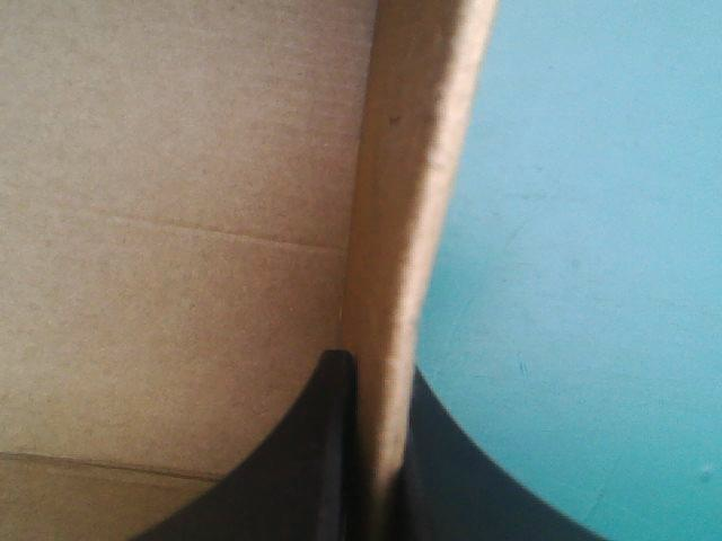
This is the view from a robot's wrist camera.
<question>From pixel (248, 265), how far is pixel (150, 19)? [cm] Just the number.</question>
<answer>7.4</answer>
<question>Distance of pixel (73, 171) relative to pixel (211, 434)? [cm] Just the number.</question>
<answer>8.9</answer>
<question>How distant is pixel (307, 201) from pixel (132, 218)? [cm] Just the number.</question>
<answer>5.2</answer>
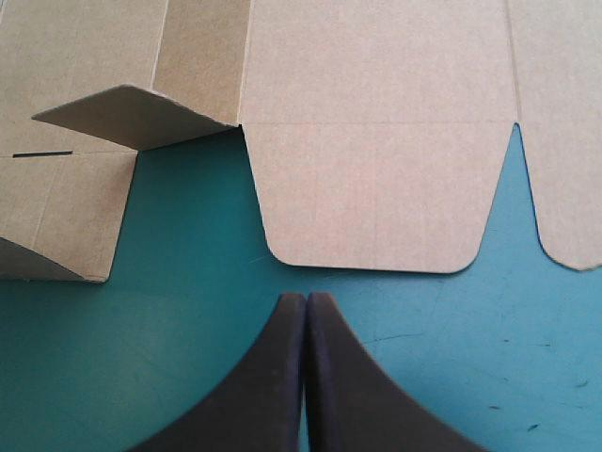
<question>From pixel (531, 314), how far is pixel (509, 183)? [cm] Just the number.</question>
<answer>7.8</answer>
<question>Distance of pixel (575, 118) relative to pixel (267, 71)? [cm] Just the number.</question>
<answer>21.1</answer>
<question>How distant is pixel (181, 179) from pixel (280, 273)? [cm] Just the number.</question>
<answer>10.9</answer>
